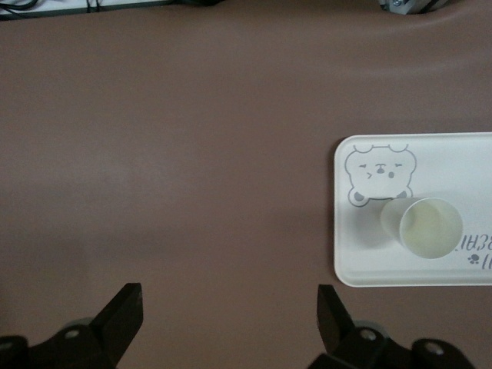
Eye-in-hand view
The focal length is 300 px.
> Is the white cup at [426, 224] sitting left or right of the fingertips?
right
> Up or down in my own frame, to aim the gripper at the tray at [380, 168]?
up
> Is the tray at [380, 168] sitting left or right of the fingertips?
right
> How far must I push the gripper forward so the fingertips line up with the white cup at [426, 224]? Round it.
26cm
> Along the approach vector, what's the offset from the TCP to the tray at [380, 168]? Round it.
27cm
